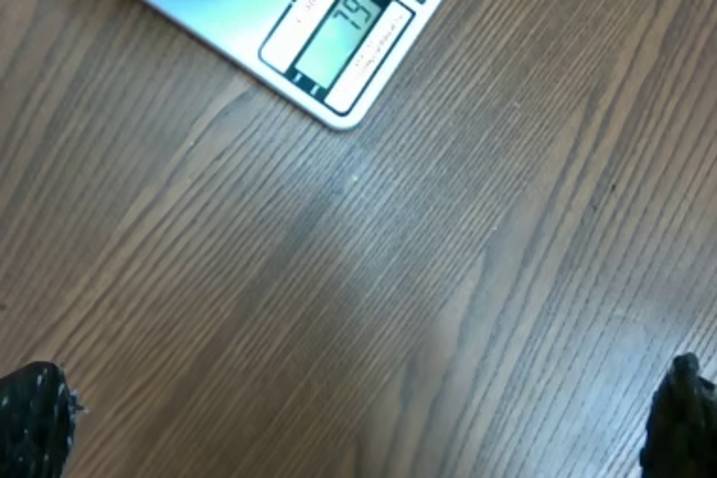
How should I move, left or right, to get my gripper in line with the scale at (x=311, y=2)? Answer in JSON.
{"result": "left"}
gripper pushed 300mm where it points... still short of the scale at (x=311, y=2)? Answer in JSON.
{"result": false}
